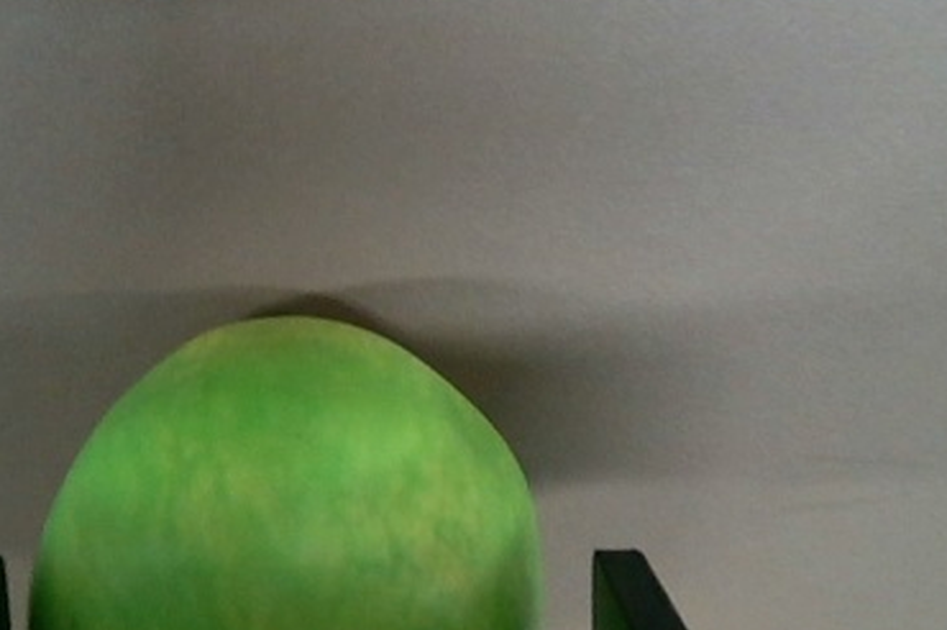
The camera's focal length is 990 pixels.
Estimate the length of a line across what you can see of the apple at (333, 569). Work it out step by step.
Actual size ≈ 7.1 cm
Endpoints: (37, 569), (538, 569)
Size in pixels = 538 - 37 = 501 px
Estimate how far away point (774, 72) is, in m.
0.16
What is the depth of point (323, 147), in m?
0.16
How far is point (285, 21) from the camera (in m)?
0.16
